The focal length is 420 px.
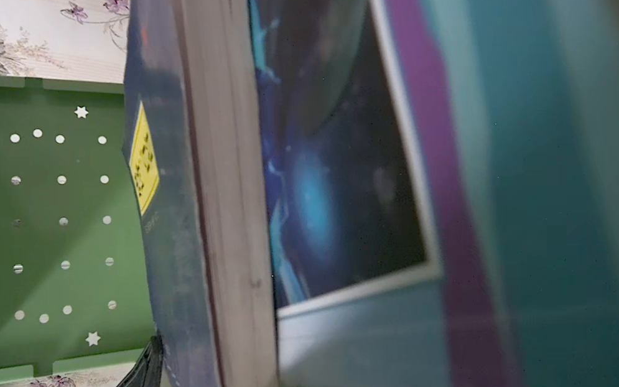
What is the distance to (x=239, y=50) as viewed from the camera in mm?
87

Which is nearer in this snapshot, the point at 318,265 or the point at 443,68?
the point at 443,68

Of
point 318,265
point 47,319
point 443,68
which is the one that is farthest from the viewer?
point 47,319

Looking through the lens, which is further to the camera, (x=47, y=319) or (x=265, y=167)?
(x=47, y=319)

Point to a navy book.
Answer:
(168, 228)

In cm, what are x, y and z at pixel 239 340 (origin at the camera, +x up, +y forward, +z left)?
(-2.9, 8.4, 1.5)

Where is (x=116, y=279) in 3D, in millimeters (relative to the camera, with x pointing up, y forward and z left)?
(-60, 292, 145)

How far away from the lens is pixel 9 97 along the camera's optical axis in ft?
0.958

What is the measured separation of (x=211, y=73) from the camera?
0.085 metres

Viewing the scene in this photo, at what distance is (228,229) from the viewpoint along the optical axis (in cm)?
8.4

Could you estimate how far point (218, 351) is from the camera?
83 millimetres

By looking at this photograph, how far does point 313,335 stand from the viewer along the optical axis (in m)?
0.072

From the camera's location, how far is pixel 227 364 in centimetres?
8.3

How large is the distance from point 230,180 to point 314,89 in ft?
0.088

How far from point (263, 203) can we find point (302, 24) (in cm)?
3.3

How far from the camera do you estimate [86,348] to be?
270 millimetres

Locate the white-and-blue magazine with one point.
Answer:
(349,125)

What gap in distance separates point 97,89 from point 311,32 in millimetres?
301

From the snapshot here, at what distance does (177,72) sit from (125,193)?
25.1 centimetres
